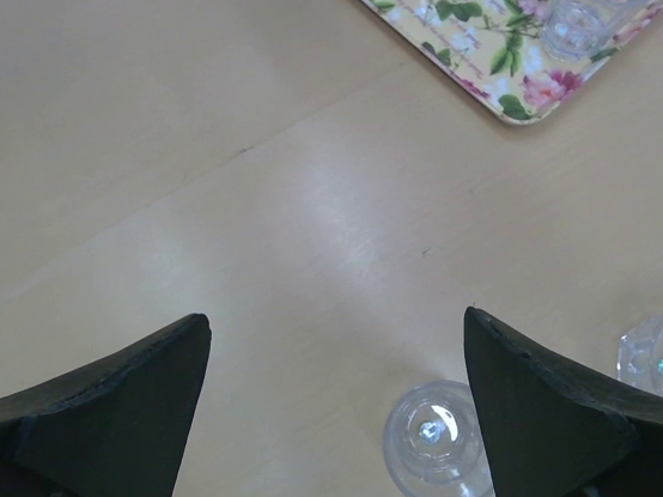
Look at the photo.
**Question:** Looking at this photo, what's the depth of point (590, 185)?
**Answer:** Approximately 33.1 centimeters.

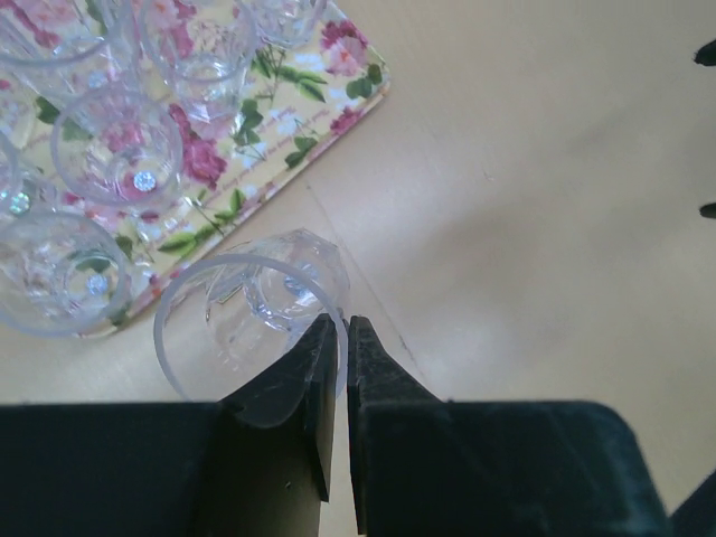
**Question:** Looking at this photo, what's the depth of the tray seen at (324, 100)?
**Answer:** Approximately 33.9 centimeters.

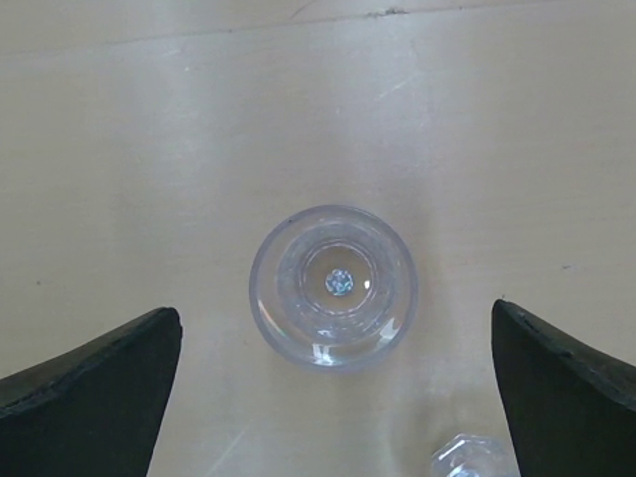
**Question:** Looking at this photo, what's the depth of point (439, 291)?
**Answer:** Approximately 27.1 centimeters.

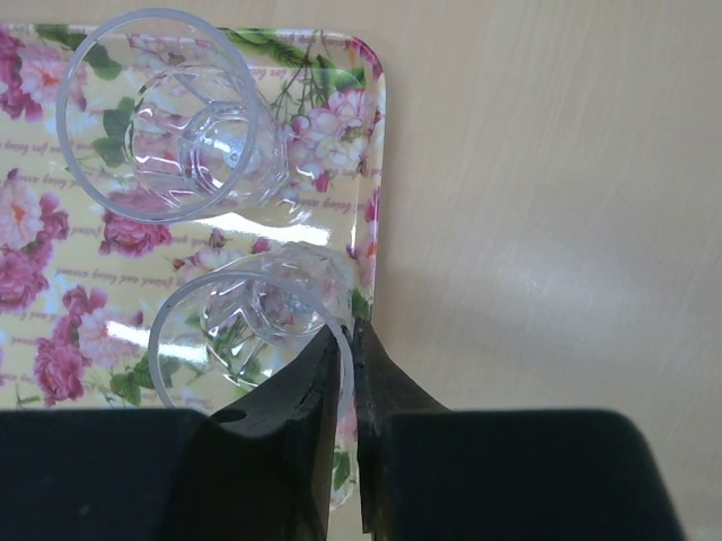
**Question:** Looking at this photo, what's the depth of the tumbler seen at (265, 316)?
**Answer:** Approximately 20.9 centimeters.

